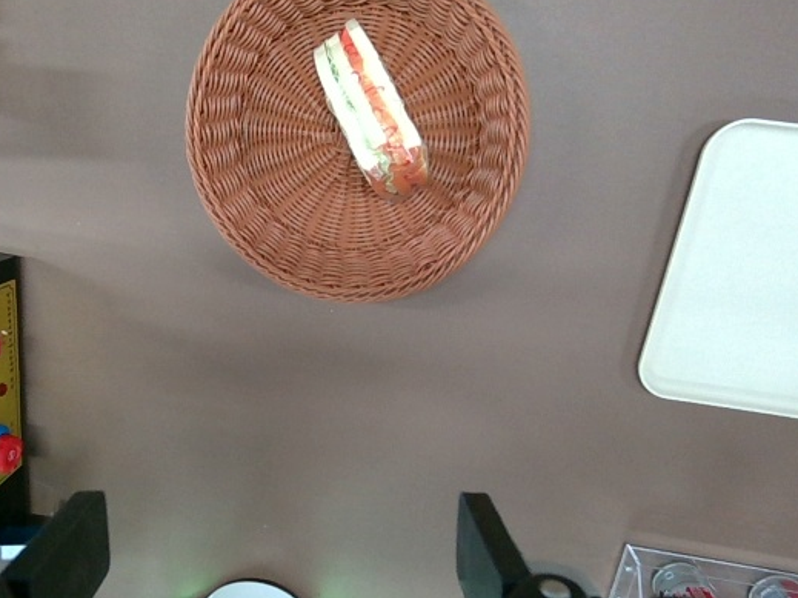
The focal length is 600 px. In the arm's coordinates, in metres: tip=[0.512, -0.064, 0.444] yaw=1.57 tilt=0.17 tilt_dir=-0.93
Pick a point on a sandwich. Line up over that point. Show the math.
Sandwich: pixel (371, 108)
Spot straight below the gripper: (377, 247)
Offset right in the image: about 0.000 m
Offset up in the image: about 0.122 m
Image right, in the arm's axes = (cos(yaw), sin(yaw)) = (cos(1.57), sin(1.57)) = (0.001, 1.000)
Image up, in the arm's axes = (-sin(yaw), cos(yaw)) = (-1.000, 0.001)
Move = offset right * image right + offset up * image up = 0.000 * (0.001, 1.000) + 0.122 * (-1.000, 0.001) = (-0.122, 0.000) m
Goal = tip + move = (0.512, -0.064) + (-0.122, 0.000) = (0.390, -0.064) m
Distance to move = sqrt((-0.122)^2 + 0.000^2) = 0.122 m
Lined up to begin with (within 0.02 m)? 0.122 >= 0.02, so no
